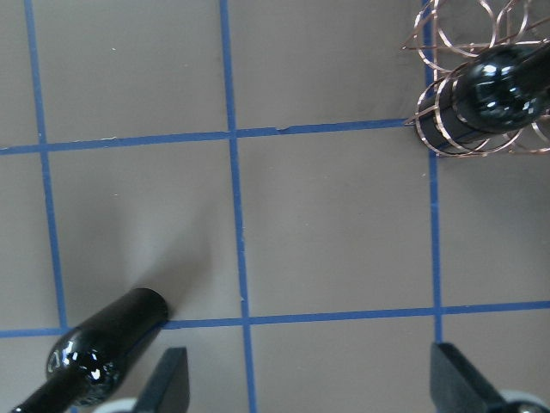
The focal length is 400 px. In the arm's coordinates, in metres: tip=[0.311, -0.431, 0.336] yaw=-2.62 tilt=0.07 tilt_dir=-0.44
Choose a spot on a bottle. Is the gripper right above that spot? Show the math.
Bottle: pixel (90, 360)
Going straight down, the gripper lands at: (298, 243)
Offset right in the image ~ -0.183 m
Offset up in the image ~ -0.079 m
Image right, in the arm's axes = (cos(yaw), sin(yaw)) = (cos(-2.62), sin(-2.62)) = (-0.867, -0.498)
Image up, in the arm's axes = (-sin(yaw), cos(yaw)) = (0.498, -0.867)
Move = offset right * image right + offset up * image up = -0.183 * (-0.867, -0.498) + (-0.079) * (0.498, -0.867) = (0.119, 0.160) m
Goal = tip + move = (0.311, -0.431) + (0.119, 0.160) = (0.430, -0.271) m
Distance to move = sqrt(0.119**2 + 0.160**2) = 0.199 m
Lined up (within 0.02 m)? 0.199 >= 0.02, so no
